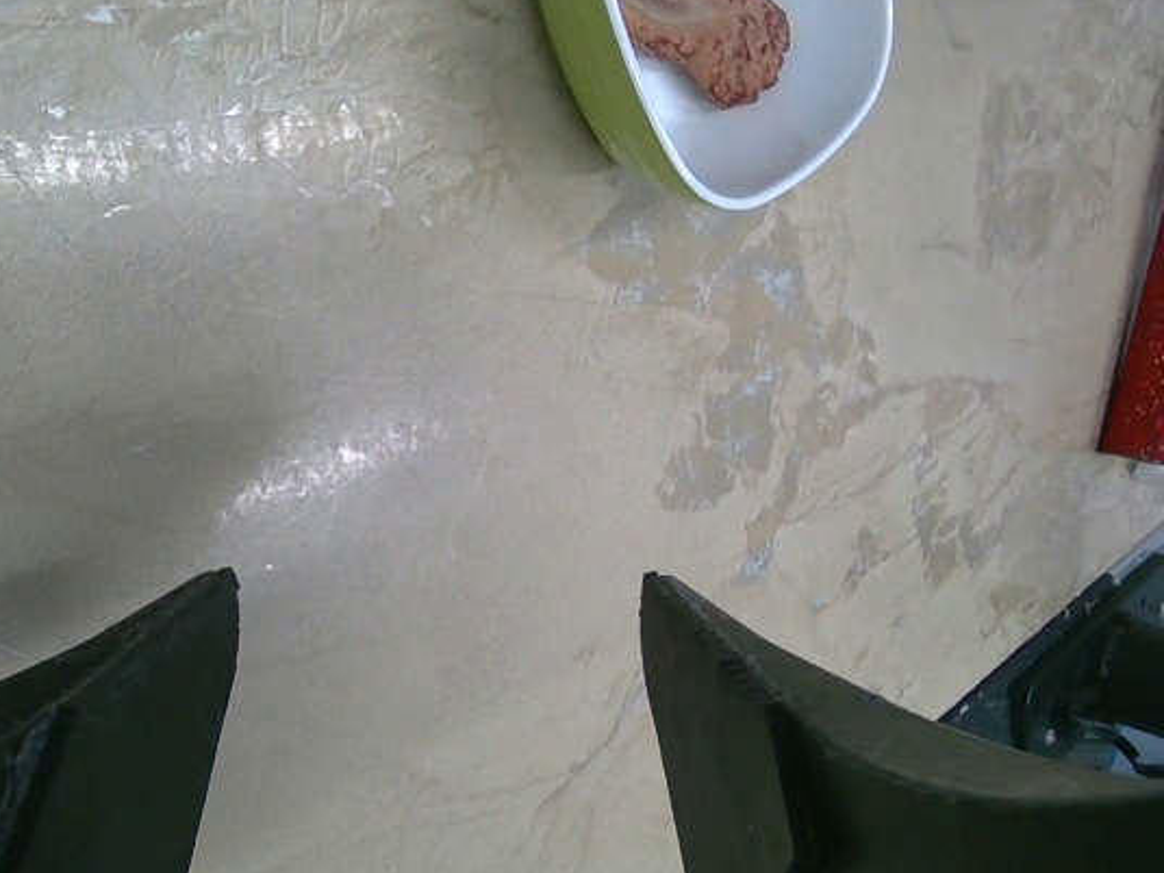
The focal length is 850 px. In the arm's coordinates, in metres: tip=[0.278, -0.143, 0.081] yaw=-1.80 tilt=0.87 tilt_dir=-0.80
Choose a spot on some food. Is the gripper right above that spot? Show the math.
Food: pixel (698, 20)
Spot straight below the gripper: (289, 513)
Error right in the image ≈ 0.110 m
Error up in the image ≈ 0.128 m
Image right, in the arm's axes = (cos(yaw), sin(yaw)) = (cos(-1.80), sin(-1.80)) = (-0.227, -0.974)
Image up, in the arm's axes = (-sin(yaw), cos(yaw)) = (0.974, -0.227)
Move = error right × image right + error up × image up = 0.110 × (-0.227, -0.974) + 0.128 × (0.974, -0.227) = (0.100, -0.136) m
Target = tip + move = (0.278, -0.143) + (0.100, -0.136) = (0.378, -0.279) m
Length of the move = √(0.100² + (-0.136)²) = 0.169 m
Lined up (within 0.02 m)? 0.169 ≥ 0.02, so no
